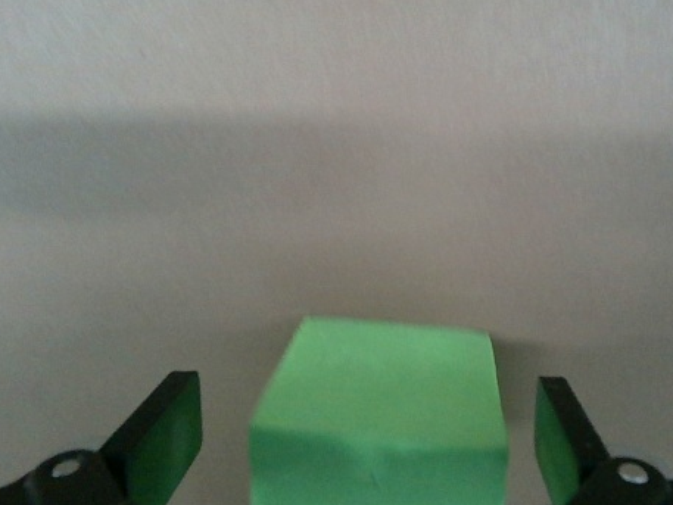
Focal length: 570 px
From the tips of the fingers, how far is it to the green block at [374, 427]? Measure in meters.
~0.037 m.
